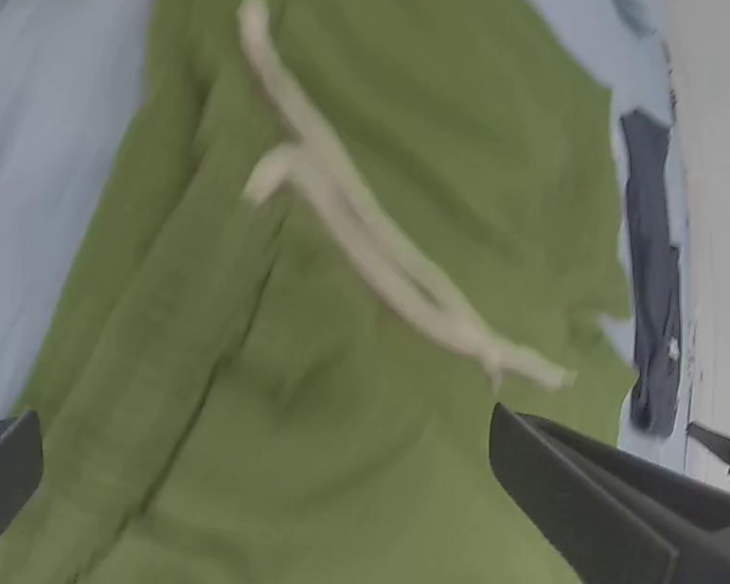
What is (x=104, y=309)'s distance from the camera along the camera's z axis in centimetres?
11.5

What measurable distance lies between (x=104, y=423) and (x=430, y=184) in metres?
0.152

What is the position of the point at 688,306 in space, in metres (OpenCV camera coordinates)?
(0.607, 0.050, 0.871)

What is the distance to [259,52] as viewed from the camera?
13.9 cm

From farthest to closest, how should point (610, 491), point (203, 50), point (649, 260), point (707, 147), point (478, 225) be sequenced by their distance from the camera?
point (707, 147), point (649, 260), point (478, 225), point (203, 50), point (610, 491)

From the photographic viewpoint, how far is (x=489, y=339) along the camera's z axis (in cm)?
25.1

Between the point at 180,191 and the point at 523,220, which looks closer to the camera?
the point at 180,191

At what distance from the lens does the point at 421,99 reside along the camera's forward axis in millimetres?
193

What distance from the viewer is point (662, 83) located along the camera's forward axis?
2.930 feet

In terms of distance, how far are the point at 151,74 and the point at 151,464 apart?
108mm

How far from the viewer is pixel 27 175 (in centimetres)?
11.0

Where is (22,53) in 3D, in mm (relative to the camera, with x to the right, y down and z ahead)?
(-95, -64, 104)

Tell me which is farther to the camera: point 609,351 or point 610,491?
point 609,351

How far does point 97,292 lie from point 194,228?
30 millimetres

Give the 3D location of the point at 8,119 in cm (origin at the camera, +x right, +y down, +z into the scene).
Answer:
(-9.5, -4.3, 10.4)

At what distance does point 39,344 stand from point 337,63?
134mm

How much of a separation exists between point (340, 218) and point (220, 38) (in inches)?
2.84

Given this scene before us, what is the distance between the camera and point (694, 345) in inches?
34.99

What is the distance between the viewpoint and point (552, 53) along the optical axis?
15.85 inches

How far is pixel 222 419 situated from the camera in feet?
0.455

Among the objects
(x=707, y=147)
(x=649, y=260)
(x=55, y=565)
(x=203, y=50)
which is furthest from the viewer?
(x=707, y=147)

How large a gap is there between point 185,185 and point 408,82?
107mm

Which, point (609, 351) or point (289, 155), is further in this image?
point (609, 351)
